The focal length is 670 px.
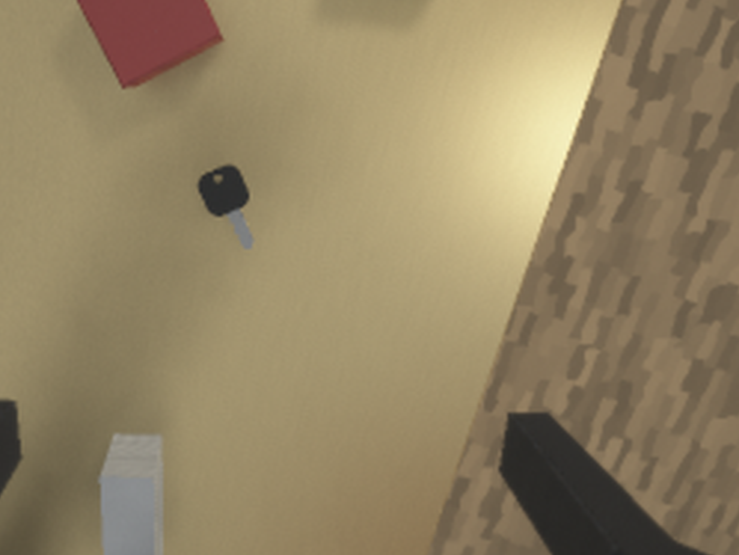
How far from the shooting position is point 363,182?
1.093 feet

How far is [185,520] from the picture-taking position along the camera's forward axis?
1.215 feet

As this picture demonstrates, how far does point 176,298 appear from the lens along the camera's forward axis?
0.331m

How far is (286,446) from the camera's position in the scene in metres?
0.368

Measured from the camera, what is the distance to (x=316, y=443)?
0.371 metres

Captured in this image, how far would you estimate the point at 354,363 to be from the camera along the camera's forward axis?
36.1 centimetres

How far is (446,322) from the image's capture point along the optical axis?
363 millimetres

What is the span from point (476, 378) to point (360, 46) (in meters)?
0.182

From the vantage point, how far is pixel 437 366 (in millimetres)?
370

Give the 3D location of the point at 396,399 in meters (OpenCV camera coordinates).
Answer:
(0.012, 0.067, 0.371)

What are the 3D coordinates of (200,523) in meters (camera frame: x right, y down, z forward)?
(-0.099, 0.144, 0.373)
